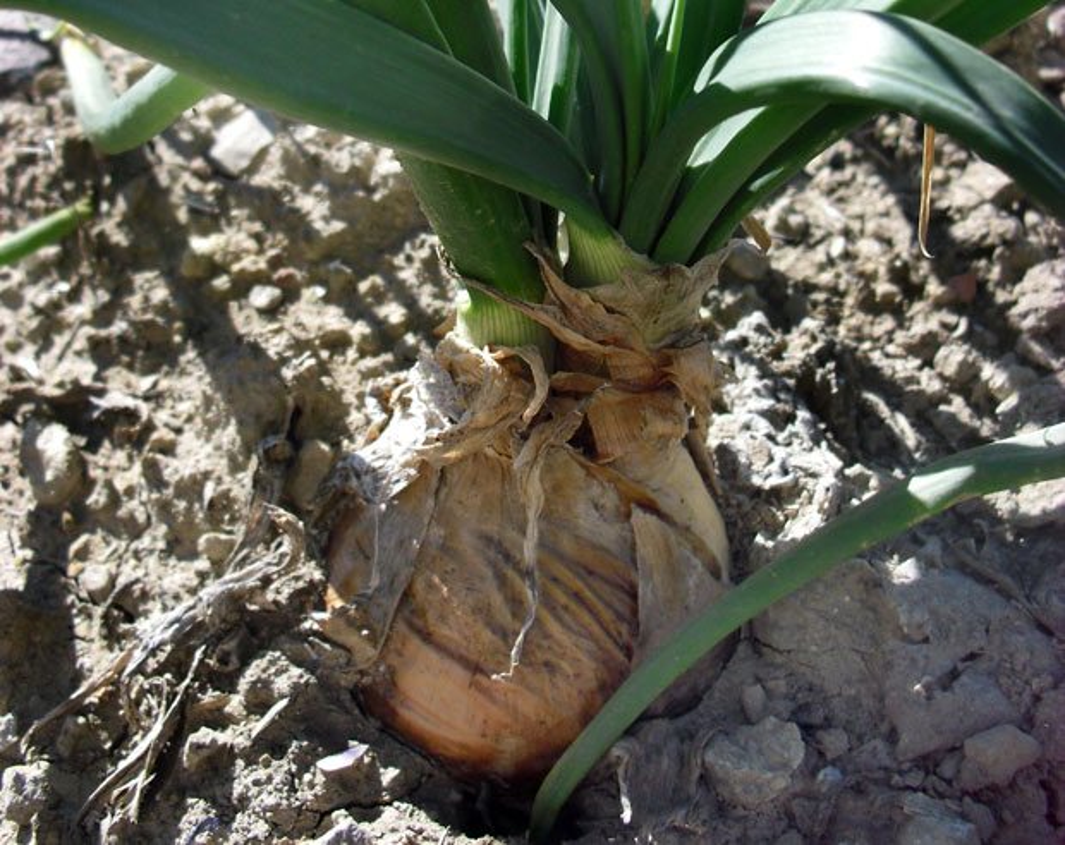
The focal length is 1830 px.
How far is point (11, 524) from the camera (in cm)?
40.9
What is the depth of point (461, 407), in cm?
35.1
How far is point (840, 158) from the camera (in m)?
0.465
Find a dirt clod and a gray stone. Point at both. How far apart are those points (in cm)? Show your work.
Dirt clod: at (754, 761), depth ~ 35.2 cm
Gray stone: at (945, 713), depth ~ 35.7 cm
Gap across the image ~ 3.9 cm
Depth gap = 35.7 - 35.2 = 0.5 cm
Straight-line distance = sqrt(gap across the image**2 + depth gap**2) = sqrt(3.9**2 + 0.5**2) = 3.9 cm
